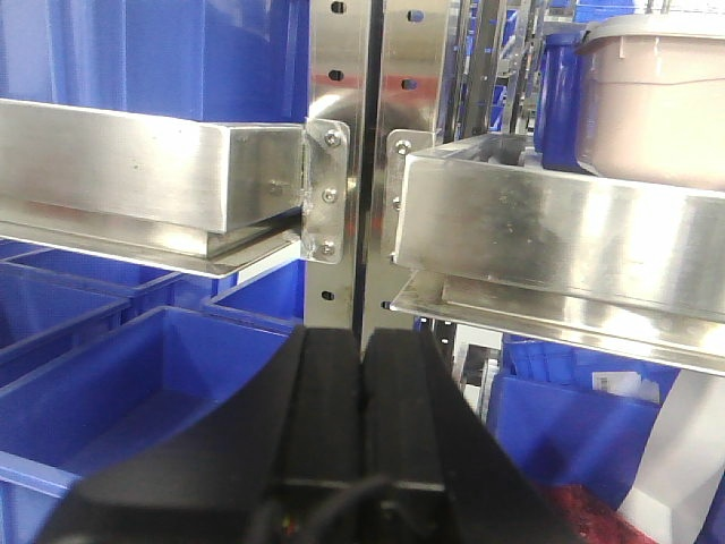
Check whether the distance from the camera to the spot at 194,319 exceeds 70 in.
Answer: No
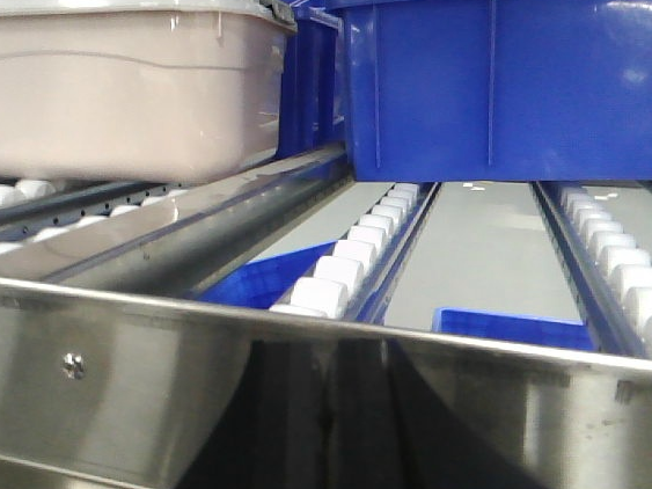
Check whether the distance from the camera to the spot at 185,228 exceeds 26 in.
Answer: No
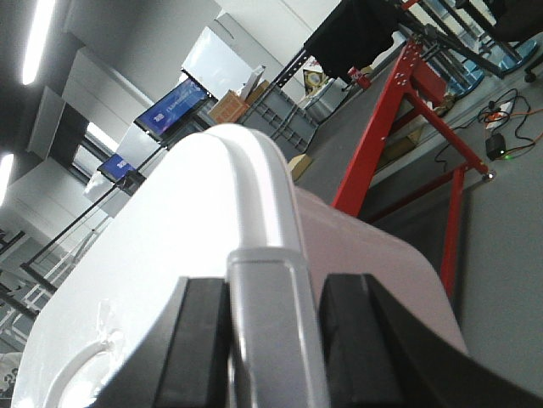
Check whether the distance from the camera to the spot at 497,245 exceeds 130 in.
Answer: No
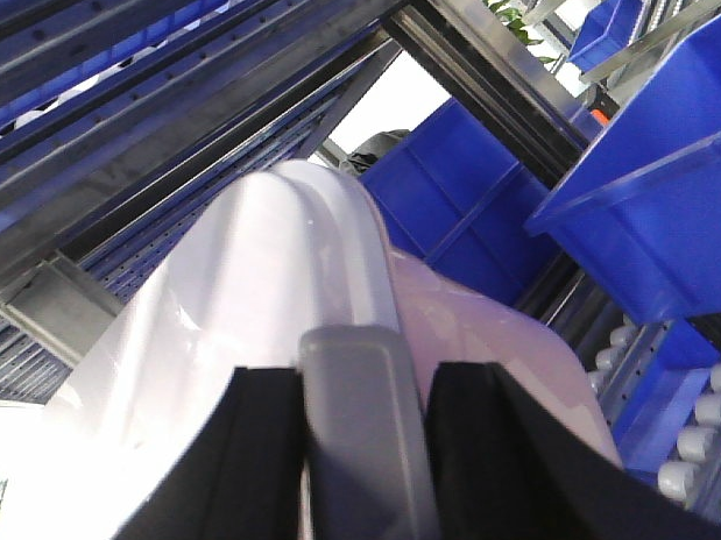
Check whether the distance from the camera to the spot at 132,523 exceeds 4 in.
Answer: No
